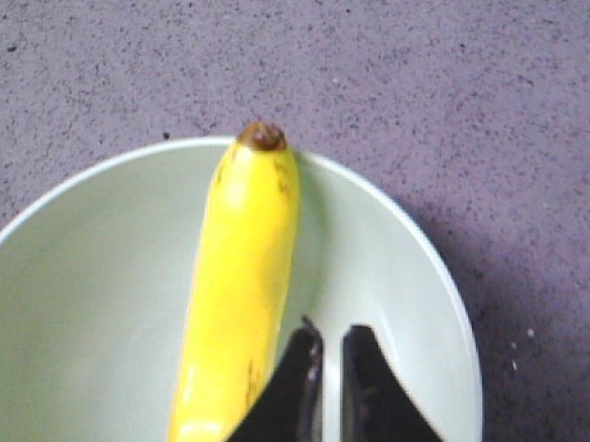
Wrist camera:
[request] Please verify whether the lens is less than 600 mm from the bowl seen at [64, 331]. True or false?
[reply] true
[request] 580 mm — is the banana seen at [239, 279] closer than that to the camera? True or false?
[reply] true
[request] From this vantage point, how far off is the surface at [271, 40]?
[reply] about 389 mm
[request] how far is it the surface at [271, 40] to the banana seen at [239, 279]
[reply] about 201 mm
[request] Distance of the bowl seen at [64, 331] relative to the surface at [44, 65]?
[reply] about 194 mm
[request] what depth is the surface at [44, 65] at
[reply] about 397 mm
